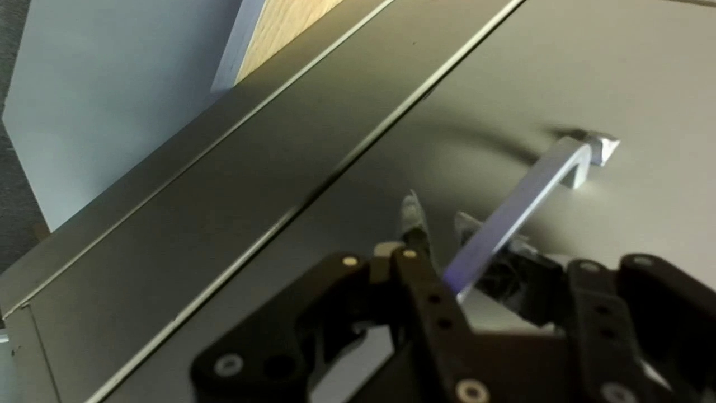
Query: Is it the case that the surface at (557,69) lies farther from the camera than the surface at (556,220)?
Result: Yes
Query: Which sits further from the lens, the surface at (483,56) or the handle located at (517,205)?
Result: The surface at (483,56)
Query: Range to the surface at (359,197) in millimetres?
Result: 204 millimeters
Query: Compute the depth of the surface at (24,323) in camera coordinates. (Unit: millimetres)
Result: 213 millimeters
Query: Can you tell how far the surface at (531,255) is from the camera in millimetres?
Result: 130 millimeters
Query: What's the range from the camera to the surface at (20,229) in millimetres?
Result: 1058 millimeters
